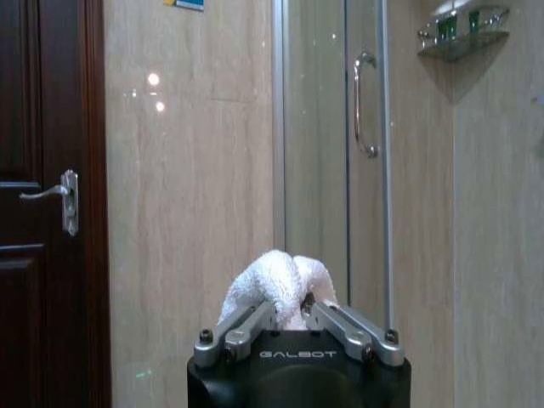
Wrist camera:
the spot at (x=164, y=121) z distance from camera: 838 millimeters
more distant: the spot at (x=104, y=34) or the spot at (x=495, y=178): the spot at (x=495, y=178)
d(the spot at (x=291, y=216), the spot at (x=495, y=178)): 838 millimeters
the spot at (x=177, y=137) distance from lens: 850 millimeters
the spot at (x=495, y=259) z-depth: 1079 millimeters
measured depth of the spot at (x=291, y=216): 901 millimeters
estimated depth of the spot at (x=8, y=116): 790 millimeters
